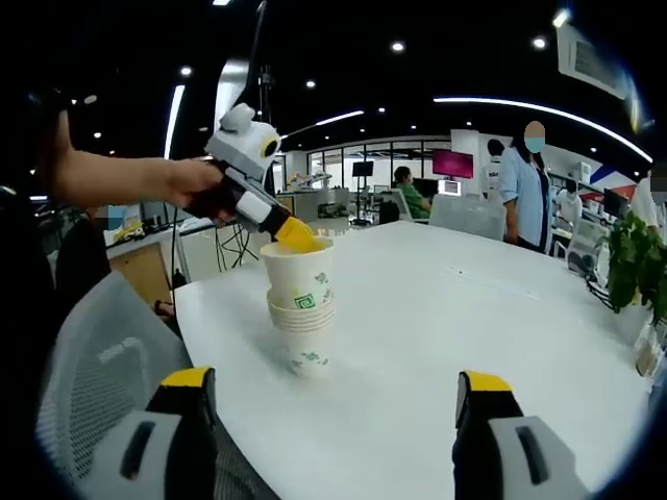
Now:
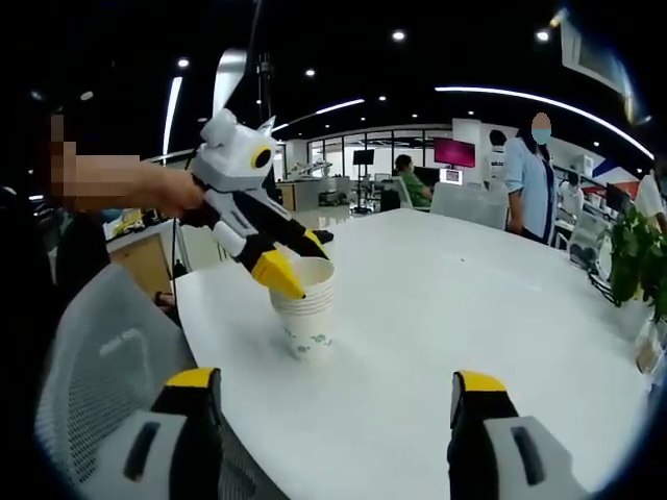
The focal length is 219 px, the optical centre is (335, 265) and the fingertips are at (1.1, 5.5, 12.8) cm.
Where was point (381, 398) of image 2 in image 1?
[379, 409]
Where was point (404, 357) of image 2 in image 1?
[403, 368]
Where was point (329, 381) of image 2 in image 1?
[327, 395]
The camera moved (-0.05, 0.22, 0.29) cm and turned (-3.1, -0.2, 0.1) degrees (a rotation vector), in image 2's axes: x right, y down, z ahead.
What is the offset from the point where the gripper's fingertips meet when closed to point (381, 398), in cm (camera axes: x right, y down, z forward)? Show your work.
Match in image 1: (379, 409)
Lens distortion: too large to triangulate
Estimated depth: about 20.0 cm
Right of the camera: about 5.0 cm
Down from the camera: about 14.2 cm
Offset = (right, down, depth) - fingertips = (5.0, 14.2, 20.0) - (1.1, 5.5, 12.8) = (3.9, 8.7, 7.2) cm
If I closed now, would that point be between the fingertips? no
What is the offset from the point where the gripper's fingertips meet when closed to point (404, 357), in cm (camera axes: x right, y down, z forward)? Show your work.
Match in image 1: (403, 368)
Lens distortion: too large to triangulate
Estimated depth: about 25.2 cm
Right of the camera: about 8.9 cm
Down from the camera: about 11.7 cm
Offset = (right, down, depth) - fingertips = (8.9, 11.7, 25.2) - (1.1, 5.5, 12.8) = (7.8, 6.2, 12.4) cm
If I closed now, would that point be between the fingertips? no
